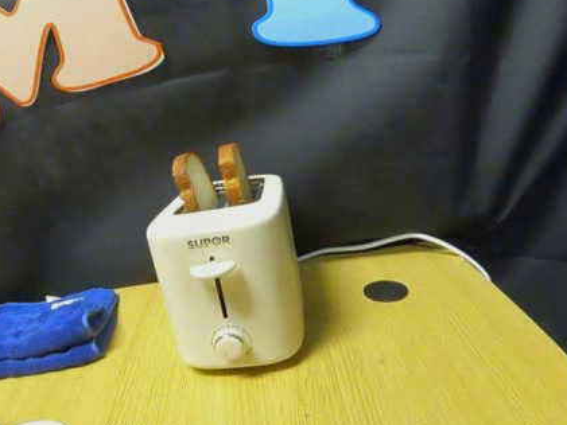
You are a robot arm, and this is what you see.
Q: whats closer to the camera the white toaster @ (228, 281) or the folded blue cloth @ (16, 336)
A: white toaster
Q: How far does the camera sit from the point at (28, 137)? Measure in m. Roughly is fine. Just the number.
A: 0.59
Q: What's the distance to the point at (146, 15) from the camera position? Measure in m. Roughly is fine. Just the number.
A: 0.54
Q: Which sits further from the lens, the point at (337, 256) or the point at (257, 46)?
A: point at (337, 256)
Q: How far does the point at (16, 327) lie from the point of view of this shot? Measure in m. Roughly is fine. Just the number.
A: 0.51
Q: What's the distance from my viewpoint to the point at (548, 71)? Measure in m. Roughly is fine. Just the number.
A: 0.53
